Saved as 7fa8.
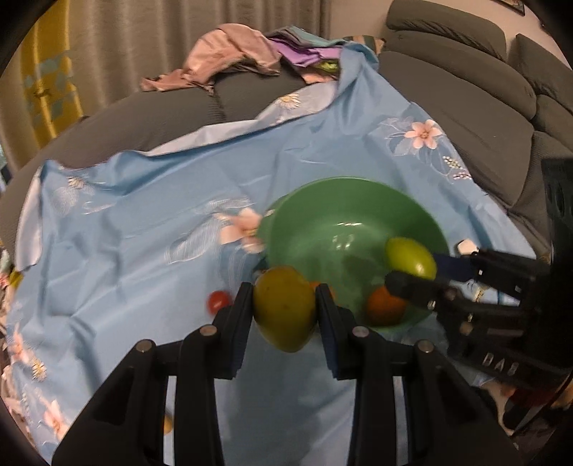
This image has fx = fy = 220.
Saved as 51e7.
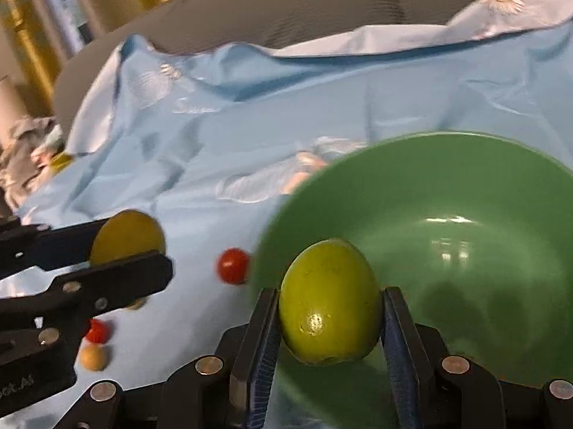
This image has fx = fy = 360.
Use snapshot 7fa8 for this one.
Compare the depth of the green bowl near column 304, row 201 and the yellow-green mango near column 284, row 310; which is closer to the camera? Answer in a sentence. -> Between the yellow-green mango near column 284, row 310 and the green bowl near column 304, row 201, the nearer to the camera turns out to be the yellow-green mango.
